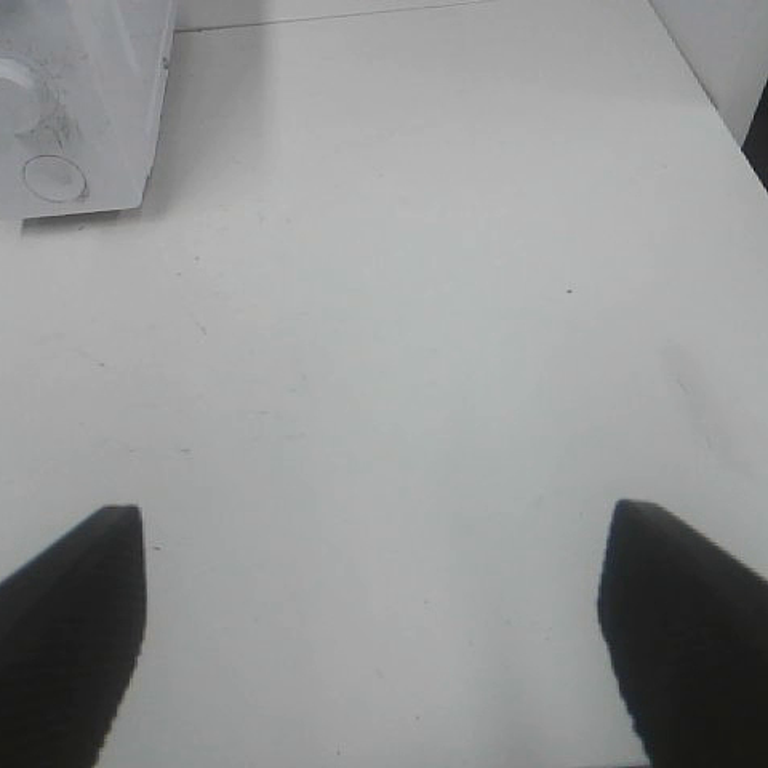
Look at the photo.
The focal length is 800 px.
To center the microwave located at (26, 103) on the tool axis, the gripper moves 7.0 inches left and 1.7 inches up.
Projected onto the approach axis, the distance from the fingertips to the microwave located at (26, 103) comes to 14.0 inches.
